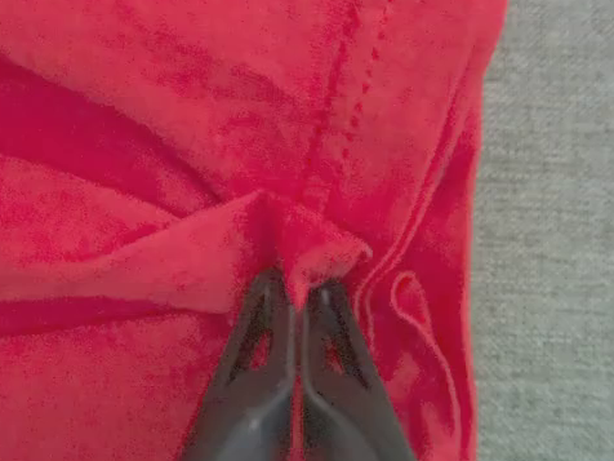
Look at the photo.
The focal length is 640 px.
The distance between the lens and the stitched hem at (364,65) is 9.3 centimetres.
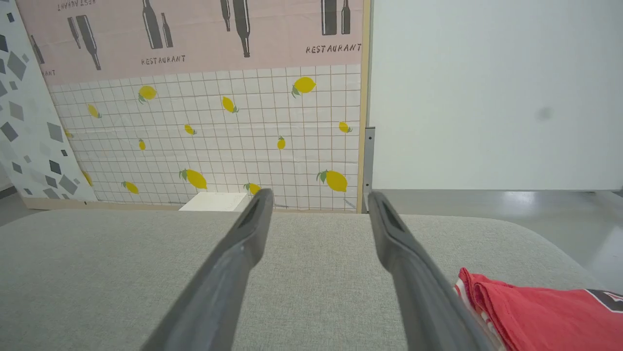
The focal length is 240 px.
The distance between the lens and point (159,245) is 36.9 centimetres.
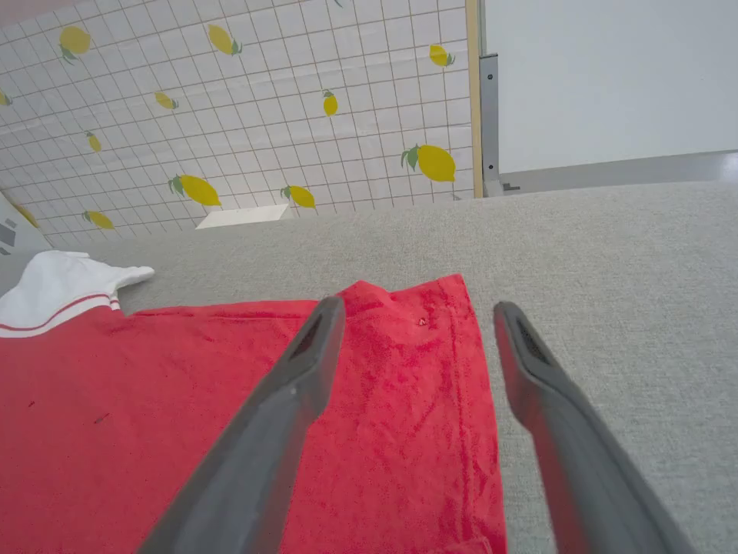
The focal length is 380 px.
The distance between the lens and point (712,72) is 77.5 centimetres.
